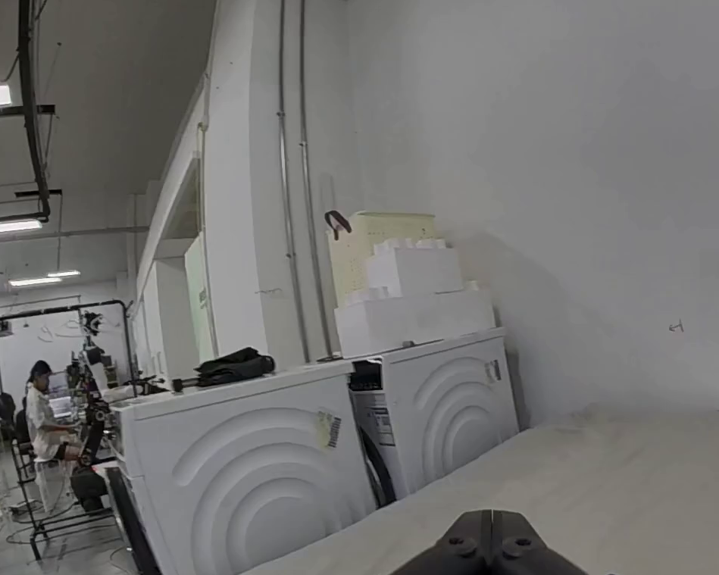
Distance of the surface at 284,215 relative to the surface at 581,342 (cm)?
145.1 cm
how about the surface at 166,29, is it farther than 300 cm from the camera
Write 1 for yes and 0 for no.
1
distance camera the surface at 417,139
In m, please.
1.979 m
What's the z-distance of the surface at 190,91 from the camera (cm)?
512.5 cm
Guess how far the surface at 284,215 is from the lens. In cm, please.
207.2 cm
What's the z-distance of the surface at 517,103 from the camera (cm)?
150.0 cm
